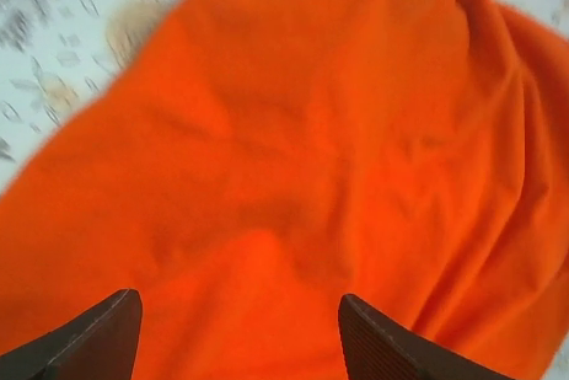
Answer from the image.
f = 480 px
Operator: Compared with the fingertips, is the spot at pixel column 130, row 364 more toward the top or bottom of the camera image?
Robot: bottom
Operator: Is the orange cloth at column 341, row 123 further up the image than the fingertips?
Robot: yes
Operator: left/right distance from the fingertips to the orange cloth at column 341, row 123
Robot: 5.3cm right
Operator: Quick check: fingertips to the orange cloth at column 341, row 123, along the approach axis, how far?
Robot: 12.6cm
